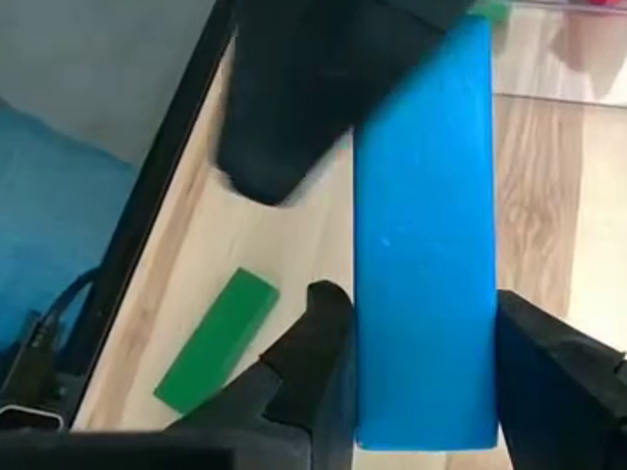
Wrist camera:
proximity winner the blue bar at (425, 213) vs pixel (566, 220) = blue bar at (425, 213)
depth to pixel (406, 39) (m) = 0.086
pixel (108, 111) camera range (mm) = 1420
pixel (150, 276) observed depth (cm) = 32.7
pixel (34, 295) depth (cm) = 62.1
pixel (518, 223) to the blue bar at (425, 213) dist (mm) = 217
